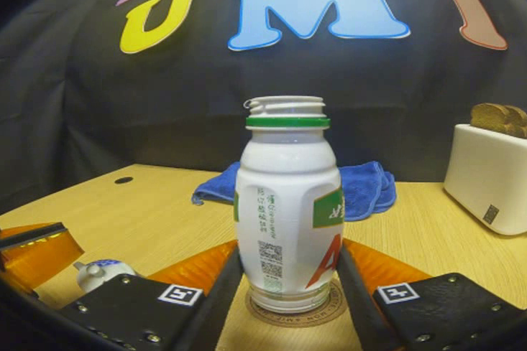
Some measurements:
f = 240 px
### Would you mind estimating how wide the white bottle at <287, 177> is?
5.3 centimetres

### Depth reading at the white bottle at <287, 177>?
9.9 centimetres

